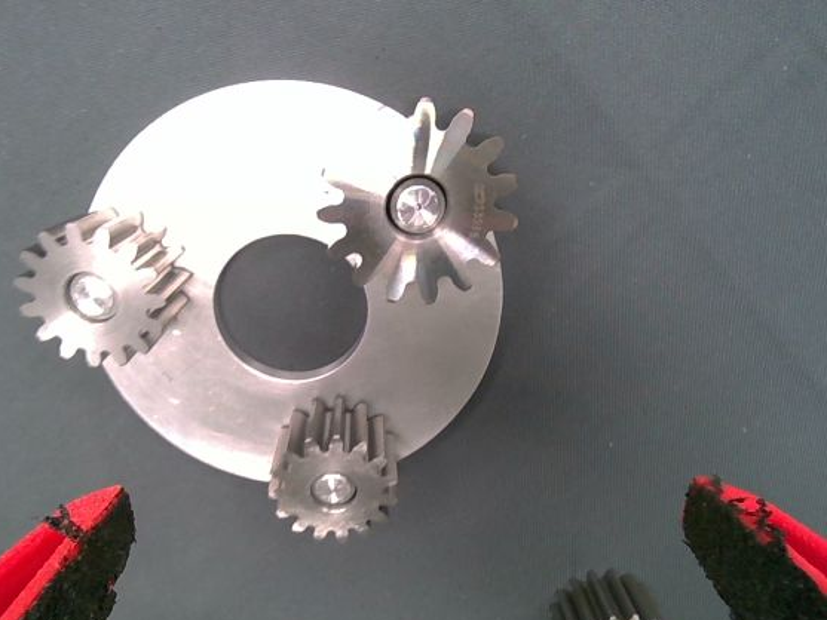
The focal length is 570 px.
For the larger gear at [333, 481], the width is 4 centimetres.
The distance between the camera and the larger gear at [333, 481] comes out to 18 centimetres.
